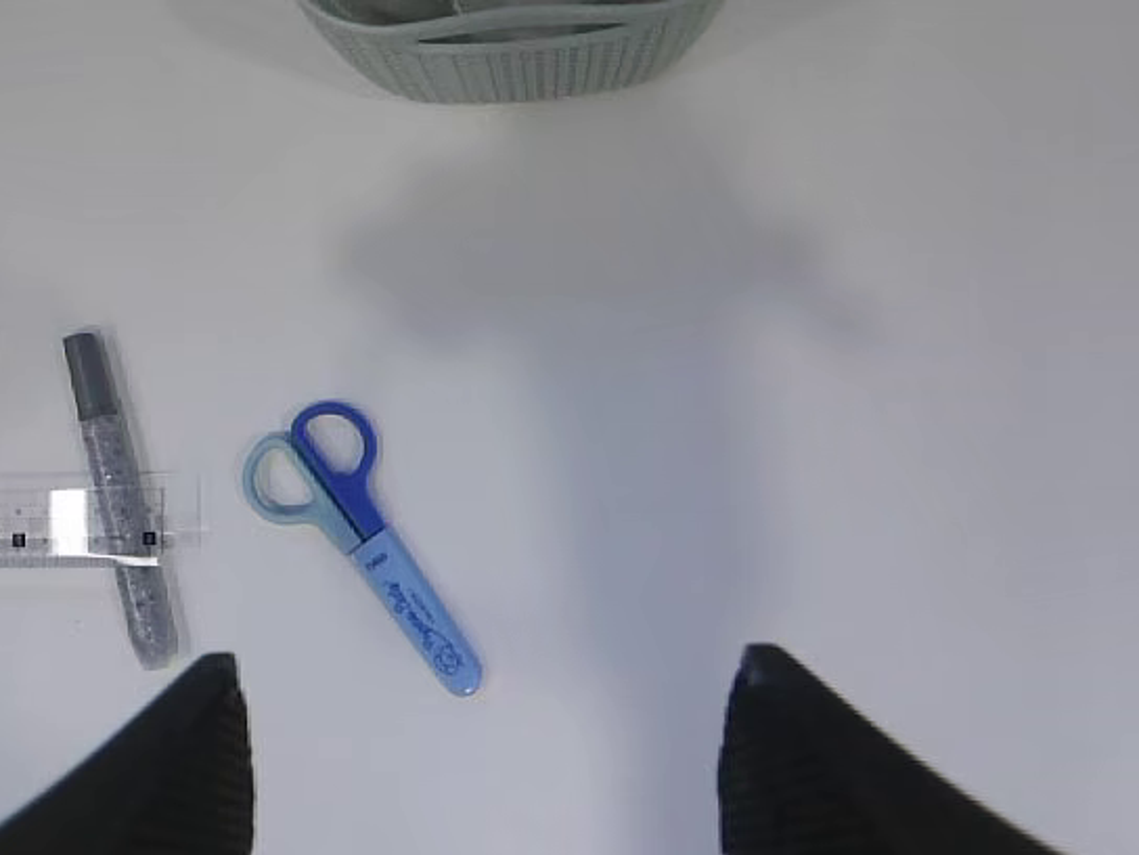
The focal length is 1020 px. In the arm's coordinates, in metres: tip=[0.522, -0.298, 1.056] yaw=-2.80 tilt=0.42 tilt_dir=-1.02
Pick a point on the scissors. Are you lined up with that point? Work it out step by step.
Scissors: at (340, 508)
Where the gripper would land: (534, 517)
Offset right in the image ~ -0.073 m
Offset up in the image ~ 0.004 m
Image right, in the arm's axes = (cos(yaw), sin(yaw)) = (cos(-2.80), sin(-2.80)) = (-0.942, -0.335)
Image up, in the arm's axes = (-sin(yaw), cos(yaw)) = (0.335, -0.942)
Move = offset right * image right + offset up * image up = -0.073 * (-0.942, -0.335) + 0.004 * (0.335, -0.942) = (0.070, 0.021) m
Target = tip + move = (0.522, -0.298) + (0.070, 0.021) = (0.592, -0.277) m
Distance to move = sqrt(0.070**2 + 0.021**2) = 0.073 m
Lined up (within 0.02 m)? 0.073 >= 0.02, so no
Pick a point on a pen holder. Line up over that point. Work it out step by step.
Pen holder: at (524, 51)
Where the gripper would land: (534, 517)
Offset right in the image ~ 0.000 m
Offset up in the image ~ 0.150 m
Image right, in the arm's axes = (cos(yaw), sin(yaw)) = (cos(-2.80), sin(-2.80)) = (-0.942, -0.335)
Image up, in the arm's axes = (-sin(yaw), cos(yaw)) = (0.335, -0.942)
Move = offset right * image right + offset up * image up = 0.000 * (-0.942, -0.335) + 0.150 * (0.335, -0.942) = (0.050, -0.141) m
Target = tip + move = (0.522, -0.298) + (0.050, -0.141) = (0.572, -0.439) m
Distance to move = sqrt(0.050**2 + (-0.141)**2) = 0.150 m
Lined up before moving (within 0.02 m)? 0.150 >= 0.02, so no
